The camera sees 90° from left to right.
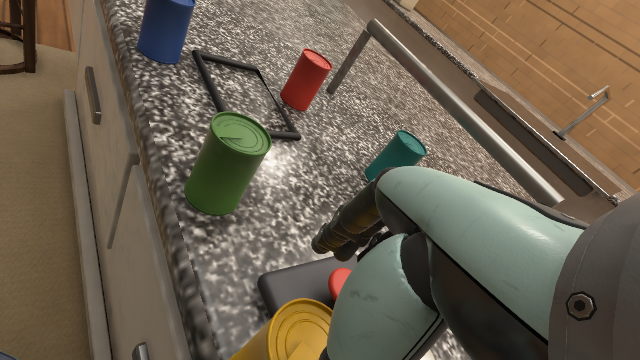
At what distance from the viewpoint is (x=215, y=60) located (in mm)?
528

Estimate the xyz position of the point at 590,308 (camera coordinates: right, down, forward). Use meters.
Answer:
(0.037, 0.017, 0.043)

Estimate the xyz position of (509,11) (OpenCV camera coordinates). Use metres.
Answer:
(1.546, -1.375, 2.614)

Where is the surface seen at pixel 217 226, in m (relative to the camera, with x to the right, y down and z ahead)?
(-0.102, 0.046, 0.319)

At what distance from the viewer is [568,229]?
66mm

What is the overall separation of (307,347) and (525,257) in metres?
0.158

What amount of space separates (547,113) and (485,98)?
907 mm

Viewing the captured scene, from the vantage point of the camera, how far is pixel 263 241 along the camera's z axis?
335 millimetres

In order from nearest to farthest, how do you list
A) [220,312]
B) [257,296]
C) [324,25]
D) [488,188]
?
[488,188] < [220,312] < [257,296] < [324,25]

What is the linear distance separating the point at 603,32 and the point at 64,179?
323.2cm

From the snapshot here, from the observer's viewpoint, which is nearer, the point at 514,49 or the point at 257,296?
the point at 257,296

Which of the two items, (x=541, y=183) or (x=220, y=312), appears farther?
(x=541, y=183)

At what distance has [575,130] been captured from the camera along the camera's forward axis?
2312 mm

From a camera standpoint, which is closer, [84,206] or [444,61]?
[84,206]

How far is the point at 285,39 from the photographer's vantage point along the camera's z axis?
0.797 m

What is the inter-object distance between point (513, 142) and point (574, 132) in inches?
27.41

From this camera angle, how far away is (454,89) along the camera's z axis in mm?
2292

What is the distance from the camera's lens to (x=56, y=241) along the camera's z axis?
1065mm

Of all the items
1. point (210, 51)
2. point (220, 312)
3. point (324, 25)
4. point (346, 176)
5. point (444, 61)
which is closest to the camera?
point (220, 312)

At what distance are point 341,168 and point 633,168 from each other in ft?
8.397

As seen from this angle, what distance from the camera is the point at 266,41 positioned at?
0.722 metres

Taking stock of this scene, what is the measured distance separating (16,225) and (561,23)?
3330 millimetres

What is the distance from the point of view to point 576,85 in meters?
2.304
